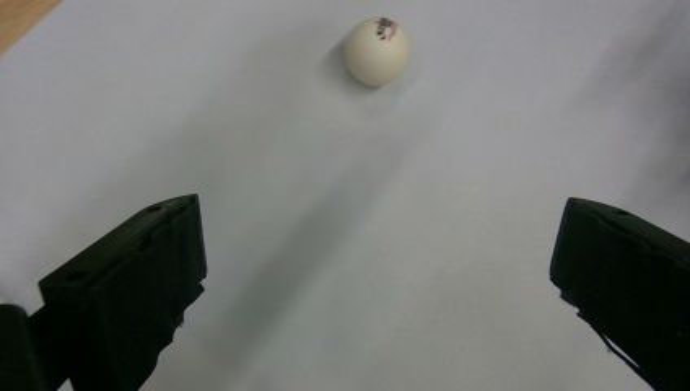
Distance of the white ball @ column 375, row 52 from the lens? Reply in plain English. The white ball @ column 375, row 52 sits 0.203 m from the camera.
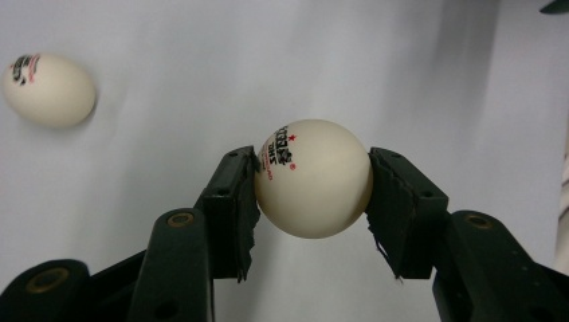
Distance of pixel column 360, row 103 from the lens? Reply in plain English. Pixel column 360, row 103 sits 0.191 m from the camera.
